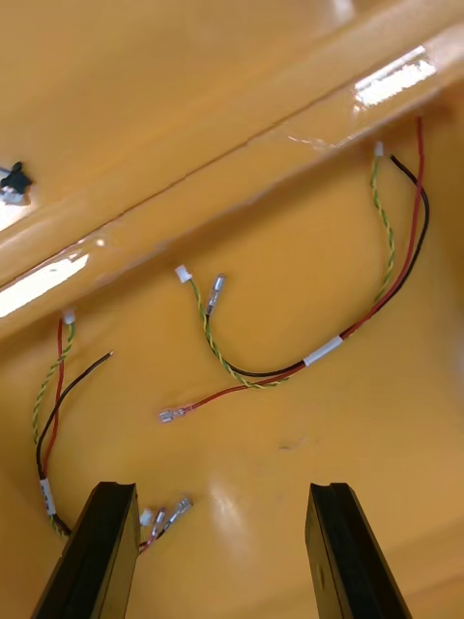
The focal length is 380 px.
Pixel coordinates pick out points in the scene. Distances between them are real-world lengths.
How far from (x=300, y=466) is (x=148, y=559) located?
0.371 feet

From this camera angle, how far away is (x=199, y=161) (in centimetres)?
12.1

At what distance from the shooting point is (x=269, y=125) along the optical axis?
119 mm

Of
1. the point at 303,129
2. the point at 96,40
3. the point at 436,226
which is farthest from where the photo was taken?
the point at 436,226

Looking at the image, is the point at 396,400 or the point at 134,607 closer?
the point at 396,400

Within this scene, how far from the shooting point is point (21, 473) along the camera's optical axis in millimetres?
221

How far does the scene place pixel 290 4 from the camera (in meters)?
0.166

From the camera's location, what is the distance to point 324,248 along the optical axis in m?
0.192

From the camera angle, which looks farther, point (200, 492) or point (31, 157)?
point (200, 492)

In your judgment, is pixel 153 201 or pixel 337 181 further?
pixel 337 181

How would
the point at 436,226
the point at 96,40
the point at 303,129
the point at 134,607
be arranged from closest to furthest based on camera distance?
the point at 303,129
the point at 96,40
the point at 436,226
the point at 134,607

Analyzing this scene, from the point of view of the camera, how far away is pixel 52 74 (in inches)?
6.77

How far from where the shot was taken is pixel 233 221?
0.189 meters

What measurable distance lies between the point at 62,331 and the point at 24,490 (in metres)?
0.105

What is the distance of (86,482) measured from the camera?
222 millimetres

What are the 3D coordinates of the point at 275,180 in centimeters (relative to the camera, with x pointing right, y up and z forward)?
(1.7, 4.1, 12.3)

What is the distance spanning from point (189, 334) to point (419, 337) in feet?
0.402

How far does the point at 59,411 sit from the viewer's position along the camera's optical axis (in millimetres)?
211

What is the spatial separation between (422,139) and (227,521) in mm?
234

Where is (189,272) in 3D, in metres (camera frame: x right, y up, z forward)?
(-0.017, 0.019, 0.194)

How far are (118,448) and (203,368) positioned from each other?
69 millimetres

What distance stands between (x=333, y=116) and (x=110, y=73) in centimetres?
11.2

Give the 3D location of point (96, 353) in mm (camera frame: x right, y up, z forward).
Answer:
(-68, -24, 203)
